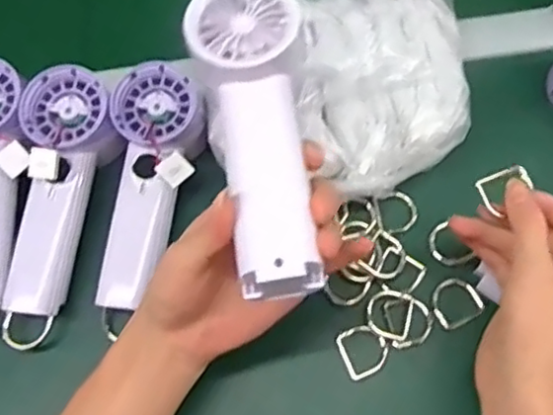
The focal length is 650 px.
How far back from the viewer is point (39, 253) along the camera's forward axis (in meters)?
0.468

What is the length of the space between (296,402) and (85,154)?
23.1 cm

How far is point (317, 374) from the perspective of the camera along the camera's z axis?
468 mm

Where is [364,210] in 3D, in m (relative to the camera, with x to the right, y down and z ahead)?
(0.067, 0.001, 0.483)

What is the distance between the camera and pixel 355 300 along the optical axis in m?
0.469

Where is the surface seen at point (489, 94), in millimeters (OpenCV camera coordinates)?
(183, -98, 537)

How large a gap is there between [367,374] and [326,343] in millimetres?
39

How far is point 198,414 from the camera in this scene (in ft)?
1.512

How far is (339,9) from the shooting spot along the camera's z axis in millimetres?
509

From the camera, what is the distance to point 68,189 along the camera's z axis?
1.541 feet

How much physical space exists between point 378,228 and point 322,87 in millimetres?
112

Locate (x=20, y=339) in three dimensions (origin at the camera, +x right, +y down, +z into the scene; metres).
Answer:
(-0.173, 0.088, 0.463)

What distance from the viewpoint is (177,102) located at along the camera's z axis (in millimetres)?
471

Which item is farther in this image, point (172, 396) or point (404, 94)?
point (404, 94)

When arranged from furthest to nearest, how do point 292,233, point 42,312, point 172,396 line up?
1. point 42,312
2. point 172,396
3. point 292,233

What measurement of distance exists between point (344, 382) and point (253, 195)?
204mm

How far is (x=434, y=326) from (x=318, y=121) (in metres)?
0.169

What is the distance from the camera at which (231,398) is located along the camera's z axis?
0.464 metres

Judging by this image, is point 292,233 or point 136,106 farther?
point 136,106

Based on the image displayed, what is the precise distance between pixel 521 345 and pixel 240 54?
0.221m

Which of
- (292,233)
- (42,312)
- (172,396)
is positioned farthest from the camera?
(42,312)

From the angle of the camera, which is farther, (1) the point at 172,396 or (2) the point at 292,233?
(1) the point at 172,396

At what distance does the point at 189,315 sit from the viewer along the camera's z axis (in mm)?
375
